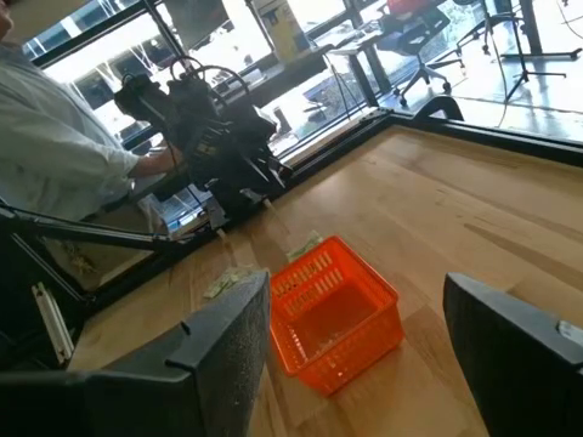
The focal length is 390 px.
- Of the surface at (383, 154) and the surface at (118, 22), which sits deeper in the scene?
- The surface at (118, 22).
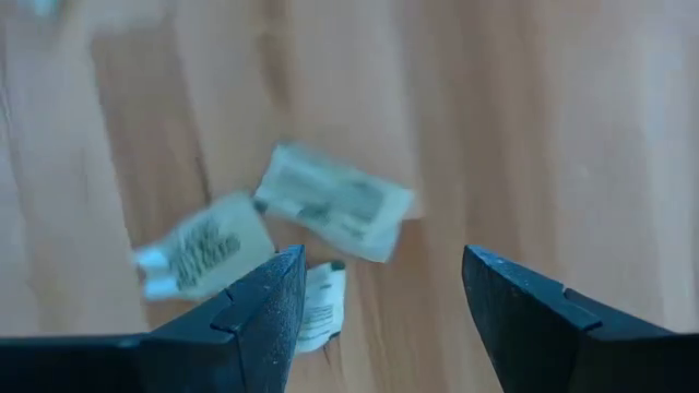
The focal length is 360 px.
- Of the surface at (487, 270) and the surface at (676, 214), which sits deeper in the scene?
- The surface at (676, 214).
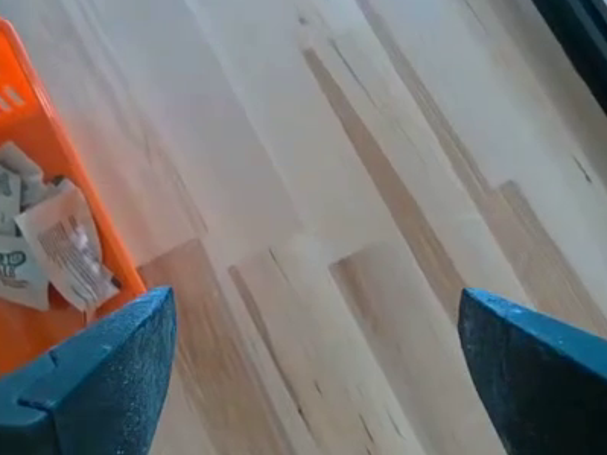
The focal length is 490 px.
- Of the surface at (514, 417) and the surface at (314, 178), which sits deeper in the scene?
- The surface at (314, 178).
